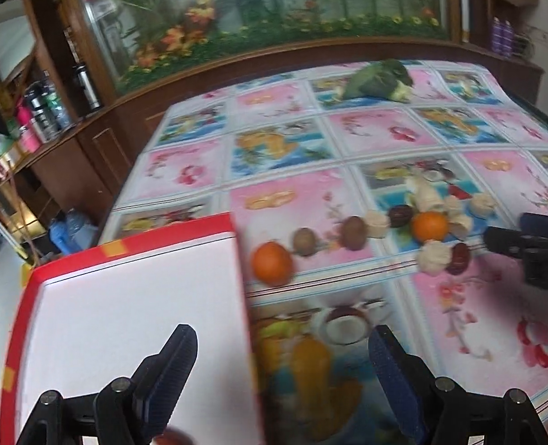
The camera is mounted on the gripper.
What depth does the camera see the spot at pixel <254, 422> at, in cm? 13.5cm
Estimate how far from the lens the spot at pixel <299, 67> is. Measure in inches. 43.4in
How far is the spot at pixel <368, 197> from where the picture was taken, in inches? 10.1in
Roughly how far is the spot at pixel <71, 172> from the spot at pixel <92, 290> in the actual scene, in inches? 53.1in
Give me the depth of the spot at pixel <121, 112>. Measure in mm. 1162mm
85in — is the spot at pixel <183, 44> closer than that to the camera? Yes
